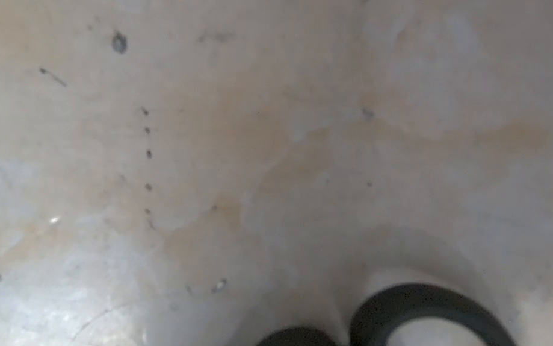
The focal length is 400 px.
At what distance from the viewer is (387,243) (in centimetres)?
8.4

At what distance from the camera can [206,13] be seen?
69mm

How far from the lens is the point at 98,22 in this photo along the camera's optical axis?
0.07m

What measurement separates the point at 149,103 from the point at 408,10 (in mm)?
47

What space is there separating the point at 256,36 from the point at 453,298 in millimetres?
61

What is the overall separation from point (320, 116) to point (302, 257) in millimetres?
26

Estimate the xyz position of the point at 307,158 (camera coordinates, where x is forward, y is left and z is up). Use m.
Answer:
(0.077, -0.005, 0.002)

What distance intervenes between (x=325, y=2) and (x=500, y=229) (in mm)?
54

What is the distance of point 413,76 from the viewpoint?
77 millimetres

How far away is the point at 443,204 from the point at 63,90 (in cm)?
7.4

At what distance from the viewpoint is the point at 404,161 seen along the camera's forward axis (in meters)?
0.08

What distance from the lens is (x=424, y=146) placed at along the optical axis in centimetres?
8.0

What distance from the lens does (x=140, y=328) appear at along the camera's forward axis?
0.08m

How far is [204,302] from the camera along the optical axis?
0.265 feet

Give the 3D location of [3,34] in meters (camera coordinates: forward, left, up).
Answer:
(0.064, 0.047, 0.022)

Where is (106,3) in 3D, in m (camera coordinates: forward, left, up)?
(0.065, 0.029, 0.027)

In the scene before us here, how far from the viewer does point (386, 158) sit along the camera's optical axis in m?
0.08

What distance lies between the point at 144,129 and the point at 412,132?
4.9 cm
